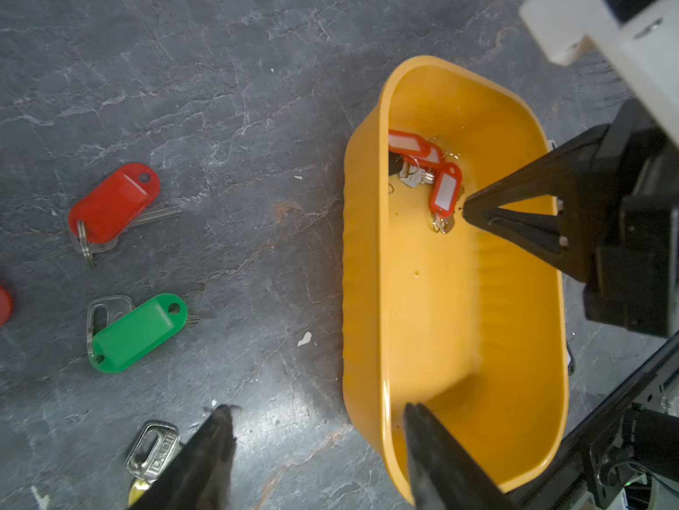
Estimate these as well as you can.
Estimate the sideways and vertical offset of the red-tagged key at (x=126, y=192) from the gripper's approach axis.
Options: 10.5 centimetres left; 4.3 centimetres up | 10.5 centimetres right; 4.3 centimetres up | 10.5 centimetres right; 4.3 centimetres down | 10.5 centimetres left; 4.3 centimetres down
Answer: 10.5 centimetres left; 4.3 centimetres up
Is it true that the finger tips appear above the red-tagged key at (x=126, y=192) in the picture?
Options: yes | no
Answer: no
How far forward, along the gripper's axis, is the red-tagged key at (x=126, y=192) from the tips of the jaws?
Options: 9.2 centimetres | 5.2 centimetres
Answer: 9.2 centimetres
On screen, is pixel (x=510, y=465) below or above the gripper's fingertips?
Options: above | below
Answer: below
